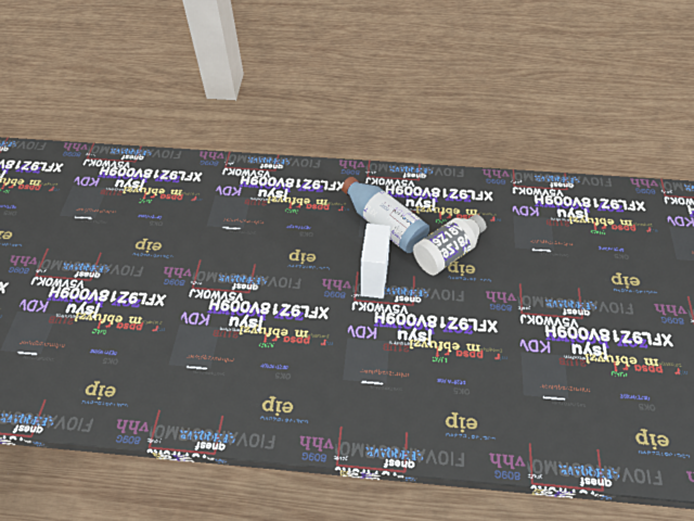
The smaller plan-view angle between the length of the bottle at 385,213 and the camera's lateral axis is 46°.
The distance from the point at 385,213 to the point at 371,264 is 0.13 metres.
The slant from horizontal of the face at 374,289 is 90°.
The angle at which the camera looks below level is 55°.
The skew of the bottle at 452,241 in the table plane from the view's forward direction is 53°.
